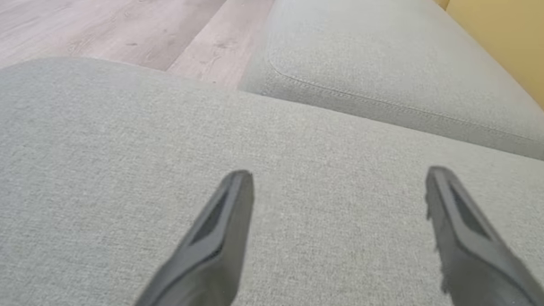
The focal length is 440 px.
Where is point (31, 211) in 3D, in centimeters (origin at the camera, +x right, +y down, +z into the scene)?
(-14.3, 3.5, 28.4)

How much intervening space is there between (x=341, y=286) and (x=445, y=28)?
0.967 metres

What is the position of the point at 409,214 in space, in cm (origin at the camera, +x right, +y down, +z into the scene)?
(10.7, 4.8, 33.3)

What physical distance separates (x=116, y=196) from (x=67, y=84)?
18.2 centimetres

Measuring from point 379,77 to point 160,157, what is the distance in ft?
1.433

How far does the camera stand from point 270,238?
291 mm

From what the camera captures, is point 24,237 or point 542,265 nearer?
point 24,237

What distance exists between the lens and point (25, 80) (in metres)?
0.438

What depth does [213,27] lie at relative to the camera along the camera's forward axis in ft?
5.849

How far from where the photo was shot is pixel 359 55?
2.350ft

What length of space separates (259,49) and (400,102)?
270 mm

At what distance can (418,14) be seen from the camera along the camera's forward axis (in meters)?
1.069

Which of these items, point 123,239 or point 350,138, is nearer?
point 123,239

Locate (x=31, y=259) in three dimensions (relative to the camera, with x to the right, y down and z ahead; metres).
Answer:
(-0.128, 0.058, 0.254)

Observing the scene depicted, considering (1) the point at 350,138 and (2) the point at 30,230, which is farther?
(1) the point at 350,138

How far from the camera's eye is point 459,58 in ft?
2.714

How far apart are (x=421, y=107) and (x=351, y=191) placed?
366 millimetres

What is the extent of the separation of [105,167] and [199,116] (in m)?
0.112

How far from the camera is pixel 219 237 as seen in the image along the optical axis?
0.279ft

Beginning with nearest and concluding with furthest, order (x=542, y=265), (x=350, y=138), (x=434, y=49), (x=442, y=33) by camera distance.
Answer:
(x=542, y=265), (x=350, y=138), (x=434, y=49), (x=442, y=33)

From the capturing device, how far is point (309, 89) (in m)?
0.655

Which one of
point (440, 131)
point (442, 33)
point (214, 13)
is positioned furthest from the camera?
point (214, 13)

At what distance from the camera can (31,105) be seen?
0.391 meters
